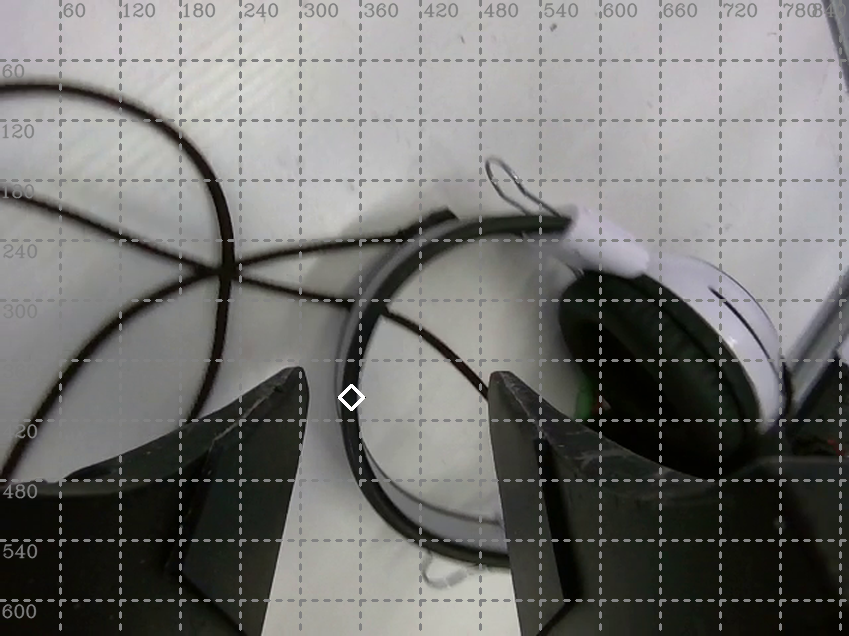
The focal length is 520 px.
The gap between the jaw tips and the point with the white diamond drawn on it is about five centimetres.
